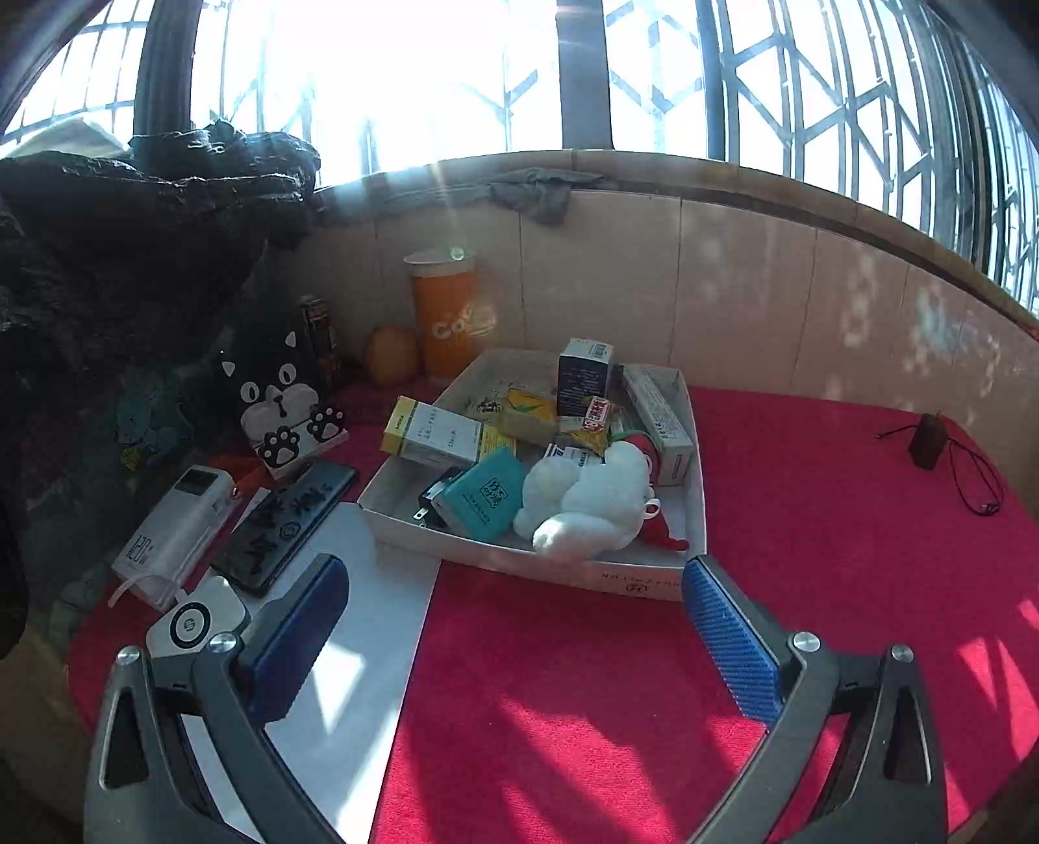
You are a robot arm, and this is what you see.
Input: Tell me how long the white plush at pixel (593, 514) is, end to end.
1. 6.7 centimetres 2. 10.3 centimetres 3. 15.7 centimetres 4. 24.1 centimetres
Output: 2. 10.3 centimetres
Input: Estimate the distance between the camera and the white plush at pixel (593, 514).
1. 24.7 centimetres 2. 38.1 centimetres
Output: 1. 24.7 centimetres
